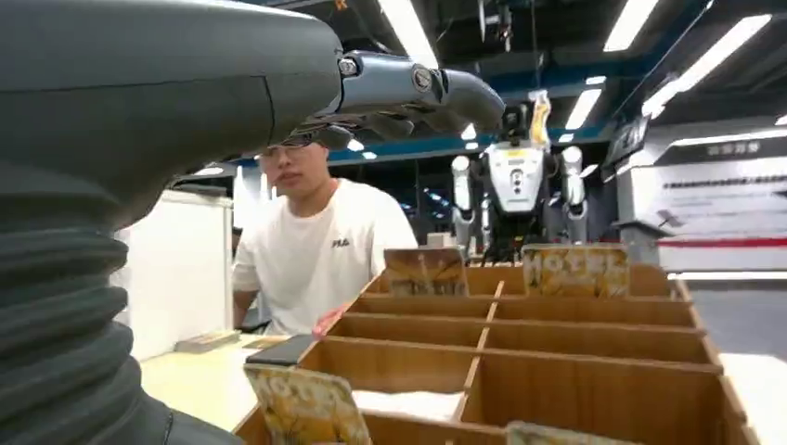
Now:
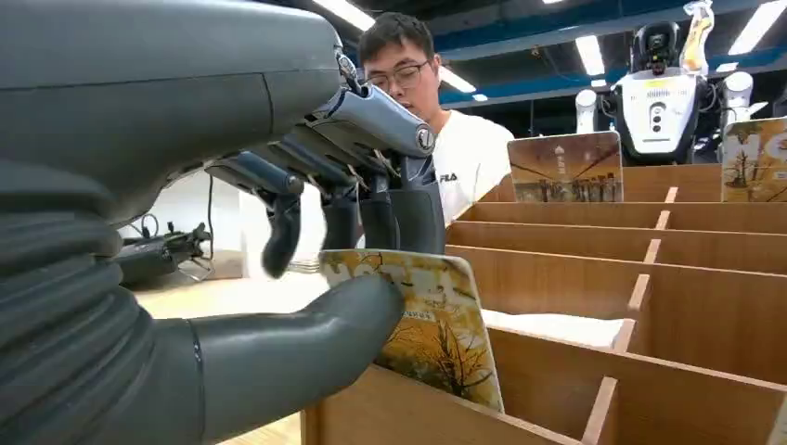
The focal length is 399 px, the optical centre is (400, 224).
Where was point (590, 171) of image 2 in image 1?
[444, 274]
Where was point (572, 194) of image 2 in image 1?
[433, 288]
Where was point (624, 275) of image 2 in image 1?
[464, 359]
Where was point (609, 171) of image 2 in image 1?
[456, 273]
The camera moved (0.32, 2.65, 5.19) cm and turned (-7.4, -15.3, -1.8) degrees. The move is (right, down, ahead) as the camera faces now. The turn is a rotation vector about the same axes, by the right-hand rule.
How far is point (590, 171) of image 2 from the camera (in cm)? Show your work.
Match in image 1: (444, 274)
Lens distortion: small
Without the rotation = (444, 274) rotated by (7.4, 15.3, 1.8) degrees = (556, 227)
Shift in y = 227 - 171 = 56 px
Pixels from centre = 227 - 224 = 3 px
Depth = (focal length × move down - pixels from centre × move ahead) / shift = (399 × 2.65 - 3 × 5.19) / 56 = (1057.35 - 15.57) / 56 = 1041.78 / 56 = 18.6 cm
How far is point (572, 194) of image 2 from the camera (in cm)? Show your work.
Match in image 1: (433, 288)
Lens distortion: small
Without the rotation = (433, 288) rotated by (7.4, 15.3, 1.8) degrees = (543, 241)
Shift in y = 241 - 194 = 47 px
Pixels from centre = 241 - 224 = 17 px
Depth = (focal length × move down - pixels from centre × move ahead) / shift = (399 × 2.65 - 17 × 5.19) / 47 = (1057.35 - 88.23) / 47 = 969.12 / 47 = 20.6 cm
